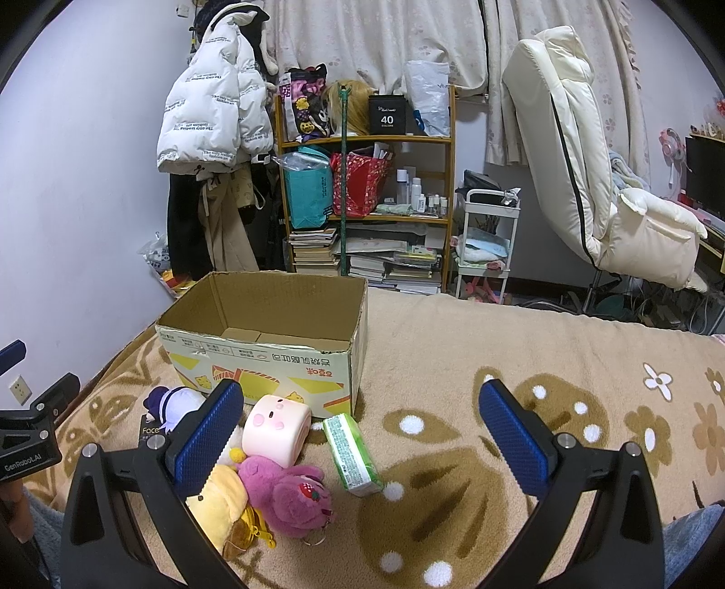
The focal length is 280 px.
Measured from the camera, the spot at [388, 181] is 46.0 in away.
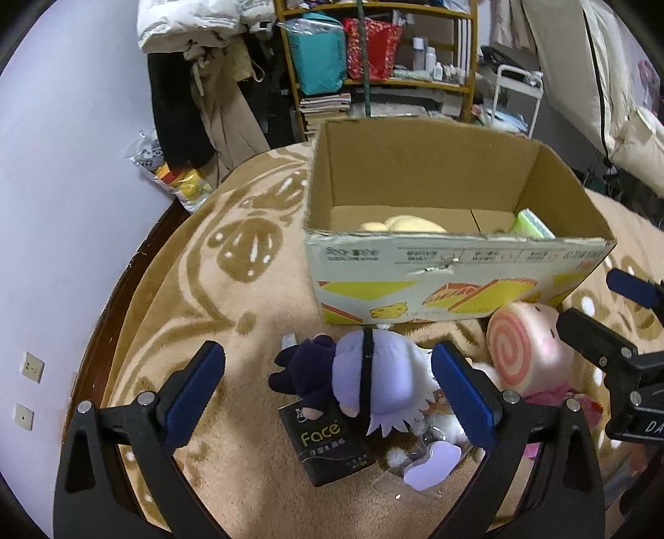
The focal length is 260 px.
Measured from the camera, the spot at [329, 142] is 8.4 in away.
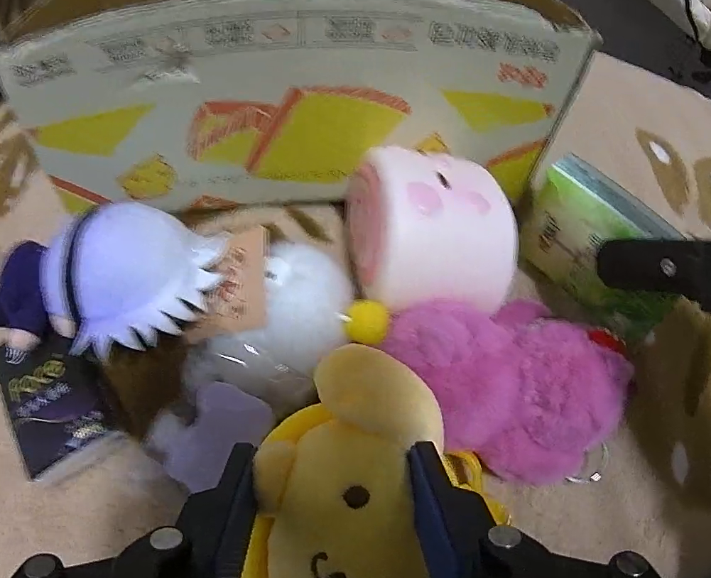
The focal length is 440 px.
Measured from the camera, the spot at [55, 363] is 5.7 in away.
